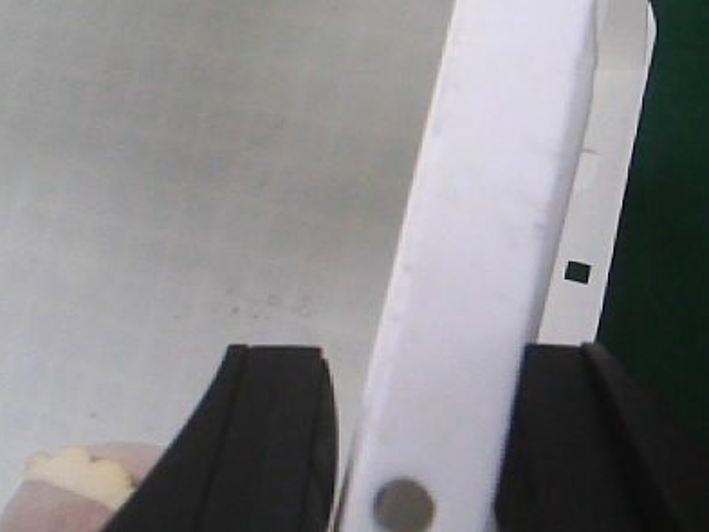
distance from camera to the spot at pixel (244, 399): 97 millimeters
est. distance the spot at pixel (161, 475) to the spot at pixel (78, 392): 274 millimeters
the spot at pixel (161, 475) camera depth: 86 millimeters
